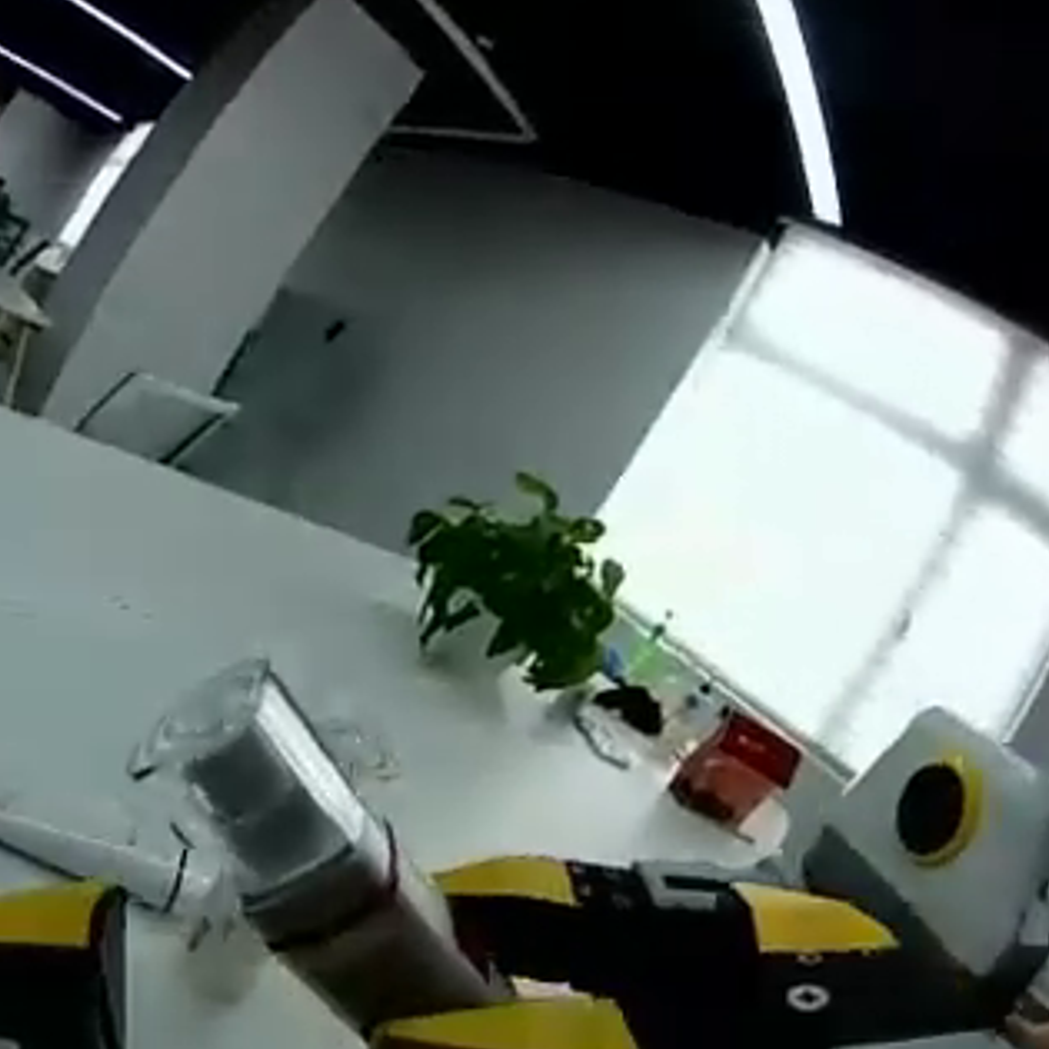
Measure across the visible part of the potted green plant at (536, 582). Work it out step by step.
True span ≈ 36.1 cm
Edges: (410, 535), (613, 611)
Span in pixels = √((613 - 410)² + (611 - 535)²) = 217 px
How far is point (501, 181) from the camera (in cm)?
325.5
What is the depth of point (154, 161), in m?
2.518
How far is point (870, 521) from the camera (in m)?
2.181
